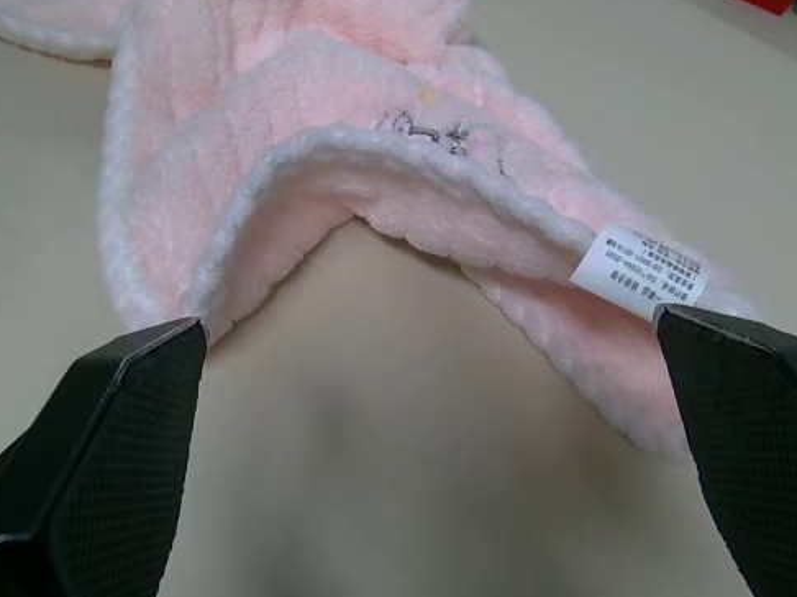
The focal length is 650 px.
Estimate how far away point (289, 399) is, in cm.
15.4
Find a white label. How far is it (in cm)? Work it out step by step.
Position in the image: (640, 266)
Endpoints: (589, 248), (696, 302)
Size in the image = √((696 - 589)² + (302 - 248)²) = 120 px
Real size ≈ 2.5 cm
Distance from the camera = focal length × real size / size in the image = 650 × 2.5 / 120 = 13.5 cm
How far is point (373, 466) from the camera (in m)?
0.15
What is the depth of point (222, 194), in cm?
18.1
